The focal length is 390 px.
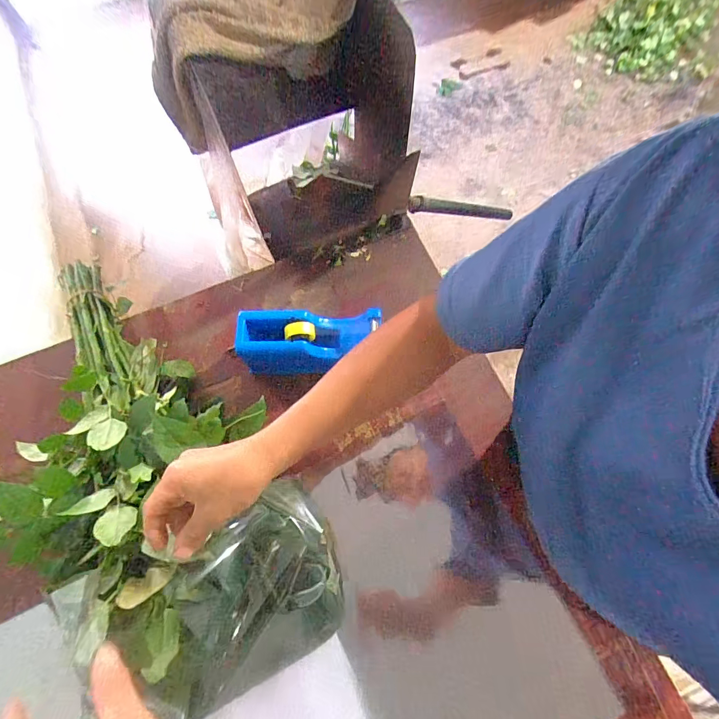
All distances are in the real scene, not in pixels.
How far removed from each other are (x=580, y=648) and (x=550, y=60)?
2.212 metres

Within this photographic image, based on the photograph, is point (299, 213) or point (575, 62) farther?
point (575, 62)

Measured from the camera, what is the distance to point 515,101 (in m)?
1.693

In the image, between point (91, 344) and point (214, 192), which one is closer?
point (91, 344)

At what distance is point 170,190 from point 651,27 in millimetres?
2257

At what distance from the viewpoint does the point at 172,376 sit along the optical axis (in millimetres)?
563

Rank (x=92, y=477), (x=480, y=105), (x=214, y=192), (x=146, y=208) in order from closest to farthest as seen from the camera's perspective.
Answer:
(x=92, y=477) < (x=214, y=192) < (x=146, y=208) < (x=480, y=105)

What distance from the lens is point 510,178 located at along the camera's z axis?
5.363ft

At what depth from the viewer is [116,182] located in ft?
4.581

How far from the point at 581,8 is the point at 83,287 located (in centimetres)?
243.2

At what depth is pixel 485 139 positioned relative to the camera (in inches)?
65.23

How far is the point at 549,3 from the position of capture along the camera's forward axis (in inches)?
67.02

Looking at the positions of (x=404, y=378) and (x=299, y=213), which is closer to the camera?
(x=404, y=378)

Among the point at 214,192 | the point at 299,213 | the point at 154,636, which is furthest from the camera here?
the point at 299,213

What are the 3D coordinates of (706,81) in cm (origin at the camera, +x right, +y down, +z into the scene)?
(155.0, -124.2, 175.7)

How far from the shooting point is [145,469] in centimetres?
43.4

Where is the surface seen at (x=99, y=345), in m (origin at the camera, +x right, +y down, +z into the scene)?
(-0.361, -0.019, 0.546)

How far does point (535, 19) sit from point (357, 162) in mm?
1544

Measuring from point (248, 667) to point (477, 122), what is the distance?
196.9 centimetres

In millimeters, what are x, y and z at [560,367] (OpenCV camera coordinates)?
(149, 6, 293)

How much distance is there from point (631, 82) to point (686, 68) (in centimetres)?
26.0

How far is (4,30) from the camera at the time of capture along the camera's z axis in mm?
1722

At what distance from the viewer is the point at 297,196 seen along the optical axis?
84.6cm
